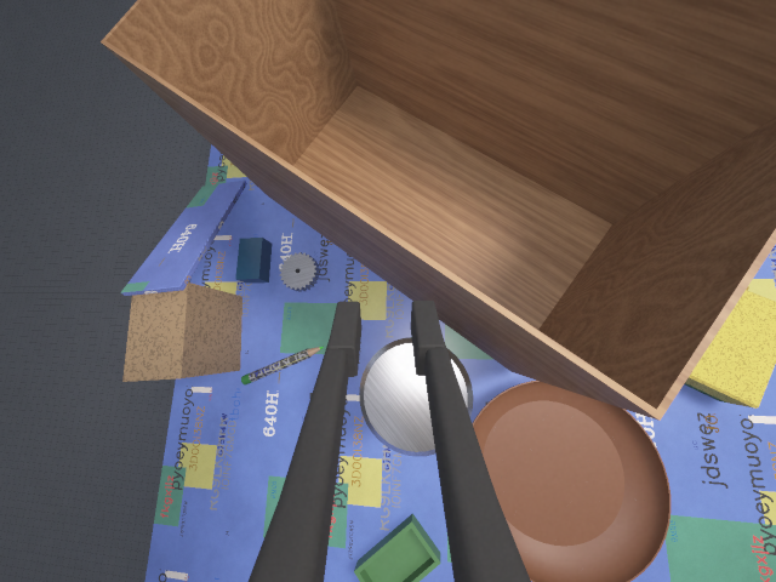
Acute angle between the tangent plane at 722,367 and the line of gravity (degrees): 90
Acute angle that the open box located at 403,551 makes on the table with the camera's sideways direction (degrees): 40
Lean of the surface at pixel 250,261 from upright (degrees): 90
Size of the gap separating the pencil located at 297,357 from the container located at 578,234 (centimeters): 9.5
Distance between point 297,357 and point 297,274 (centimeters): 8.8
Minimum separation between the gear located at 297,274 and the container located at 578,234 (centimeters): 2.7
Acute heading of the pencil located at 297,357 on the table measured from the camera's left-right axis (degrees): 22
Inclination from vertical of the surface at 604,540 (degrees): 65
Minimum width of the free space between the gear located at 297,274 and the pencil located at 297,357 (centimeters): 6.3
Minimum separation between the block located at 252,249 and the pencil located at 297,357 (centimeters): 8.9
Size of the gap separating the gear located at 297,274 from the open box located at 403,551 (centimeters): 24.3
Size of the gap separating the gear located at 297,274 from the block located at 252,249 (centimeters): 1.9
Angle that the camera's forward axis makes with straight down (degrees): 13
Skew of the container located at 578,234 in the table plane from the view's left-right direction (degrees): 37
